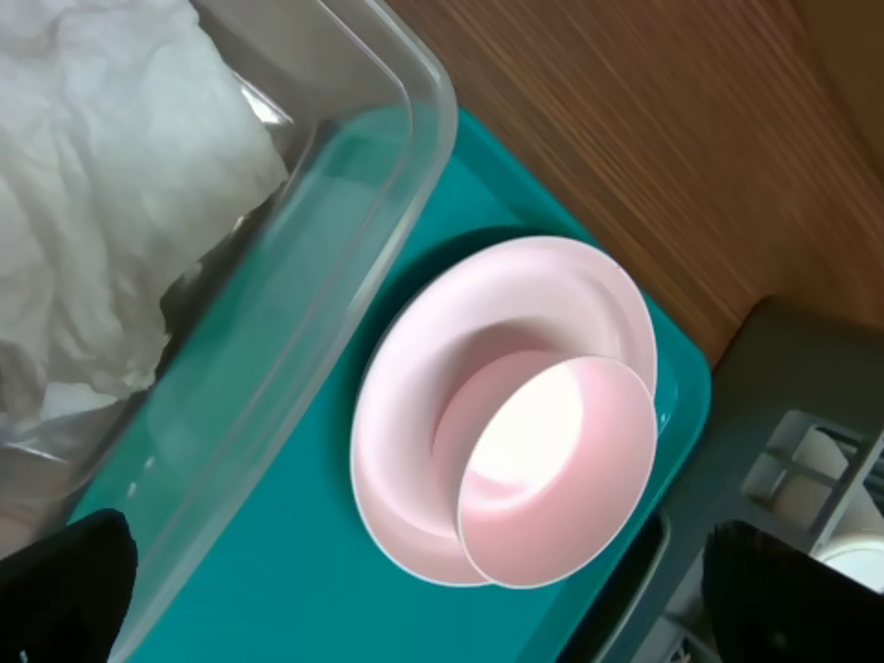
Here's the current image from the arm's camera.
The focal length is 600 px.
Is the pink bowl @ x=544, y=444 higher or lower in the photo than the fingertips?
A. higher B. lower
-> A. higher
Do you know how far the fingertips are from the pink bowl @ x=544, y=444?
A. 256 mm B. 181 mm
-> A. 256 mm
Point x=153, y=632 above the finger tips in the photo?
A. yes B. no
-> B. no
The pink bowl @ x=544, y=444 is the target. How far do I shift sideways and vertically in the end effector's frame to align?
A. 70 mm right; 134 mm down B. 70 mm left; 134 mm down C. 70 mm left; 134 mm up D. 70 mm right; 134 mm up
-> A. 70 mm right; 134 mm down
